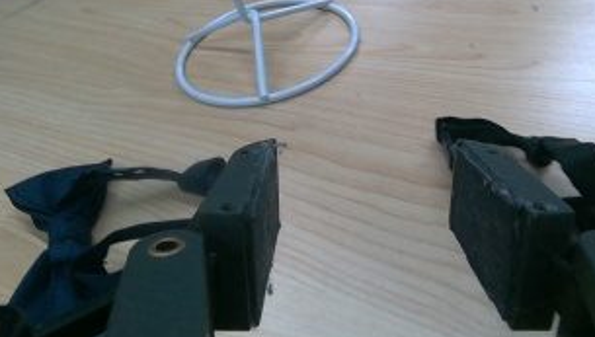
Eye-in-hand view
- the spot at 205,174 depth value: 0.220 metres
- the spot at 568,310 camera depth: 0.065 metres
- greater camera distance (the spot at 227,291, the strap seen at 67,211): the strap seen at 67,211
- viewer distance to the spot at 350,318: 0.169 metres
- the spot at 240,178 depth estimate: 0.086 metres
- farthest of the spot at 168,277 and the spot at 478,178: the spot at 478,178
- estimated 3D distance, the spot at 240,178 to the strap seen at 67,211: 0.169 metres
